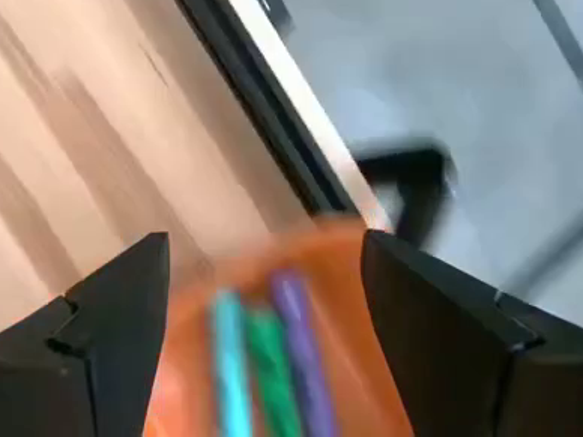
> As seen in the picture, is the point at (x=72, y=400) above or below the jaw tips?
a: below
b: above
a: below
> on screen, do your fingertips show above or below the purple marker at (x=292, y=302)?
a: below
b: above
b: above
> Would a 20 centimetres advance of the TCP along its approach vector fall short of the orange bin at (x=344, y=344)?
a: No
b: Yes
a: No
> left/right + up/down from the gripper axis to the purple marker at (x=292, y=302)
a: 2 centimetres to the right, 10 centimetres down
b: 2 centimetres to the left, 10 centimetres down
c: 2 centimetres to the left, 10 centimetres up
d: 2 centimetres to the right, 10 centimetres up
a: 2 centimetres to the right, 10 centimetres down
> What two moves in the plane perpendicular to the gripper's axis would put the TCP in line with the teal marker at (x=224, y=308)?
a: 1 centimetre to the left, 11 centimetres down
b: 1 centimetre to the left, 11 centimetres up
a: 1 centimetre to the left, 11 centimetres down
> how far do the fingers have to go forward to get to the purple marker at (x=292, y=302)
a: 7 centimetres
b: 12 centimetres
b: 12 centimetres
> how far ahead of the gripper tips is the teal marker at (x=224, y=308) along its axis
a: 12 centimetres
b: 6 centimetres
a: 12 centimetres
